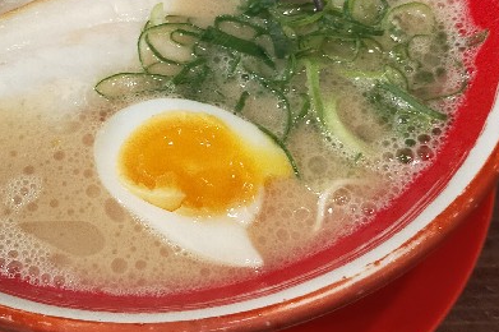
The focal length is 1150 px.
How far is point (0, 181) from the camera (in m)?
0.305
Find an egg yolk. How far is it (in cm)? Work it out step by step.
Position in the image: (195, 164)
Edge pixels: (119, 157), (290, 173)
Span in the image = √((290 - 119)² + (173 - 157)²) = 172 px
Real span ≈ 4.5 cm
Depth = focal length · real span / span in the image = 1150 · 4.5 / 172 = 30.1 cm
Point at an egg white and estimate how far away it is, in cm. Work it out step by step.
Position in the image: (175, 224)
Edge pixels: (115, 114), (255, 266)
Span in the image = √((255 - 115)² + (266 - 114)²) = 207 px
Real span ≈ 5.3 cm
Depth = focal length · real span / span in the image = 1150 · 5.3 / 207 = 29.4 cm
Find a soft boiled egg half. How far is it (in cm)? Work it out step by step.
Position in the image: (189, 174)
Edge pixels: (105, 123), (255, 215)
Span in the image = √((255 - 105)² + (215 - 123)²) = 176 px
Real span ≈ 4.6 cm
Depth = focal length · real span / span in the image = 1150 · 4.6 / 176 = 30.1 cm
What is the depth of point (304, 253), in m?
0.290
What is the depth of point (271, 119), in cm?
31.6
